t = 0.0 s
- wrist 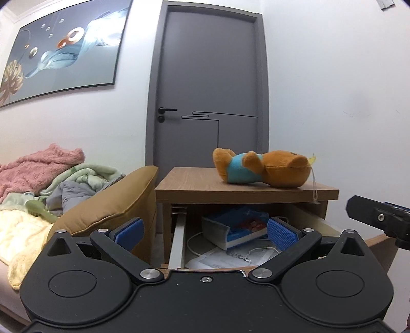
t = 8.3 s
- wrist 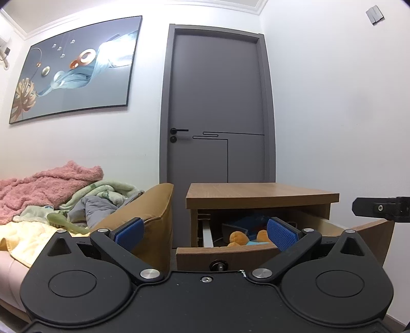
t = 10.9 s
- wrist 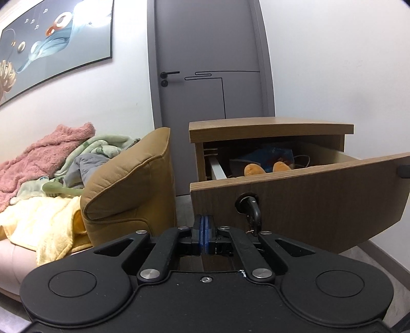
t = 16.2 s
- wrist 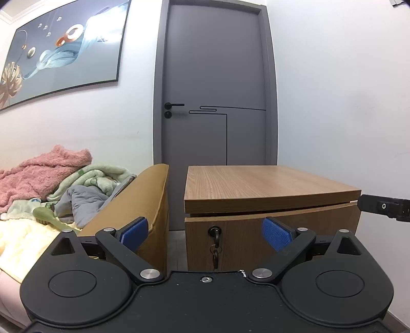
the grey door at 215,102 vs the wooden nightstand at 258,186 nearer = wooden nightstand
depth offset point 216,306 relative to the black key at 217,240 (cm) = -24.7
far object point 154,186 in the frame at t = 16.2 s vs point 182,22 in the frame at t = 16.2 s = point 182,22 in the frame at t = 16.2 s
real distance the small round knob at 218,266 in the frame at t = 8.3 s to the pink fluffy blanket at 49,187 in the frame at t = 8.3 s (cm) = 104.4
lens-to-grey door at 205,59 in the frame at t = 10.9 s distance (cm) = 128.6
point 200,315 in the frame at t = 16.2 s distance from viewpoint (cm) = 4.2
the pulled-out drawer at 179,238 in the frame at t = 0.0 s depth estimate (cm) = 29.8
